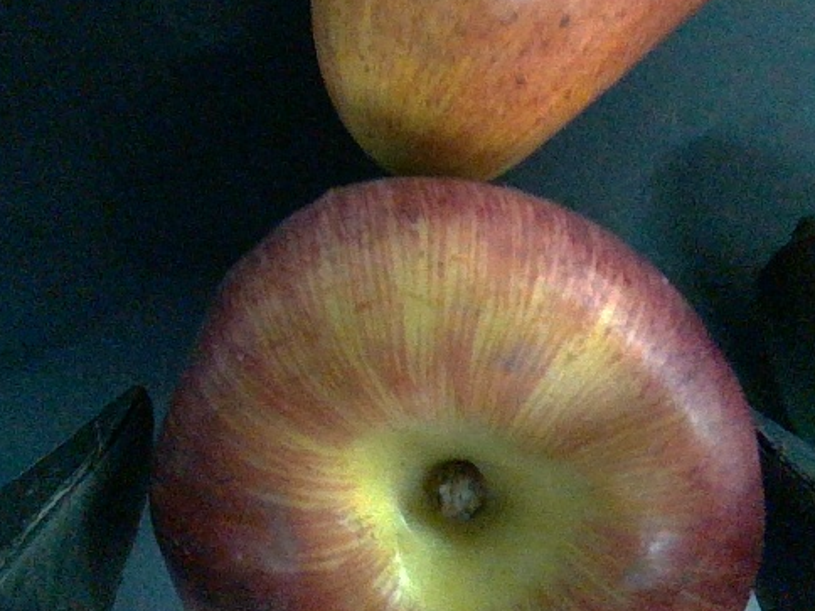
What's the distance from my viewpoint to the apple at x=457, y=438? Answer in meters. around 0.071 m
